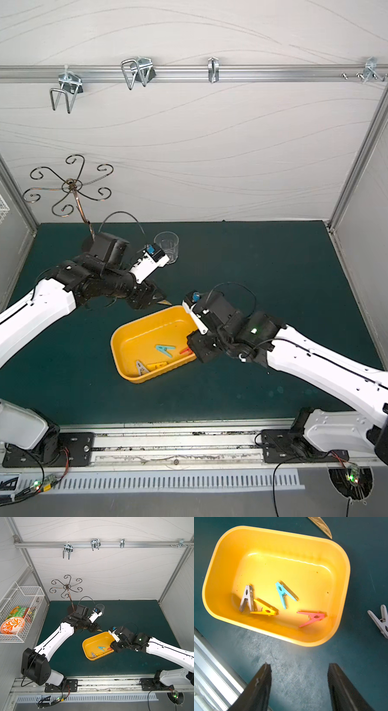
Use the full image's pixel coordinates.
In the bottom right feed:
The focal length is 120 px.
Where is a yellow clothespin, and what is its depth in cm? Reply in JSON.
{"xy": [264, 608], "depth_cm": 25.5}
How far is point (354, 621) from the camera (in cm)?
23.8
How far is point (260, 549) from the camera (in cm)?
27.8
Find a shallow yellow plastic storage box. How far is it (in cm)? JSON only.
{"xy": [270, 540], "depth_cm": 24.7}
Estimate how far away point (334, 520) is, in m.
0.28
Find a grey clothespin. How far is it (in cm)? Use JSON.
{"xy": [247, 598], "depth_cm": 26.5}
